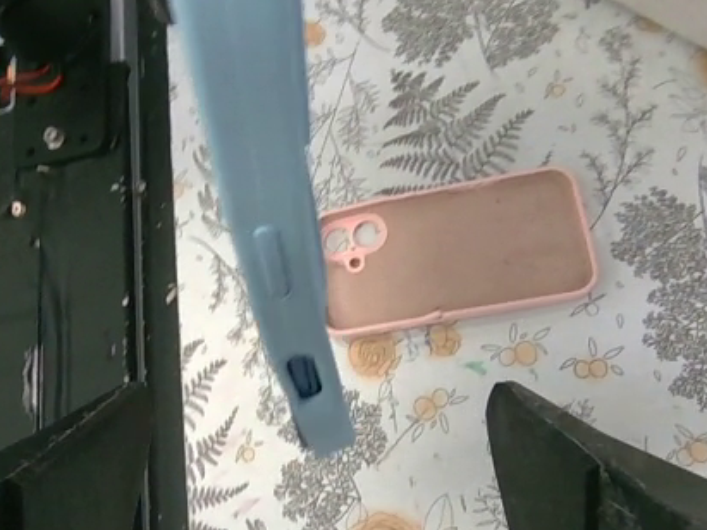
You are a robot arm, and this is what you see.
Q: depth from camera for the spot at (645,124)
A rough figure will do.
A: Somewhere near 39 cm.
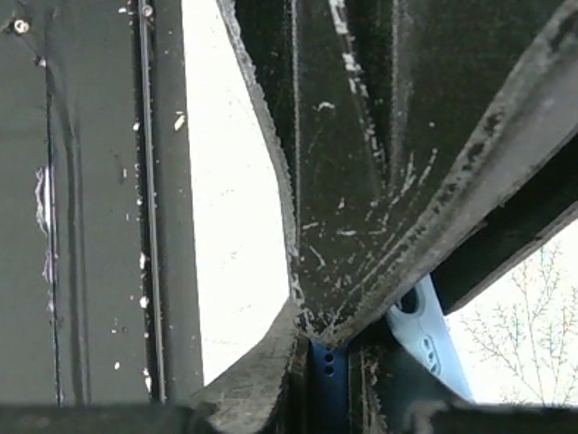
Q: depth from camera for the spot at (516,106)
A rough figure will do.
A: Somewhere near 5 cm.
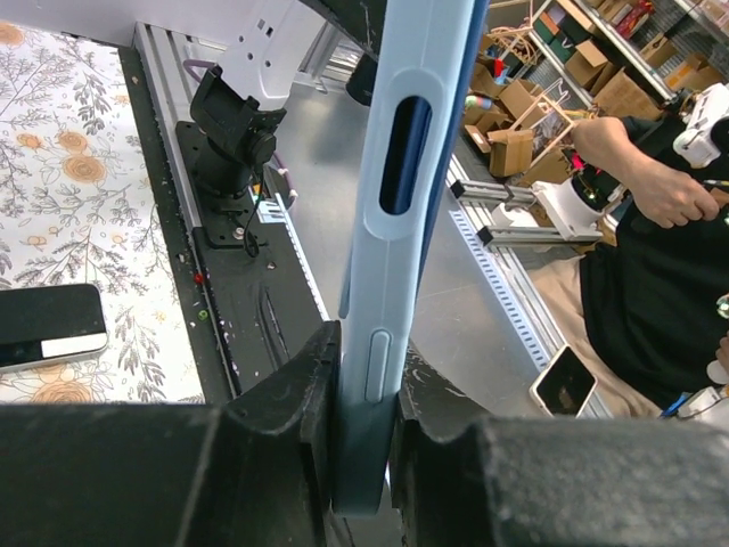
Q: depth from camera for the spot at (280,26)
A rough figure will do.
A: Somewhere near 40 cm.
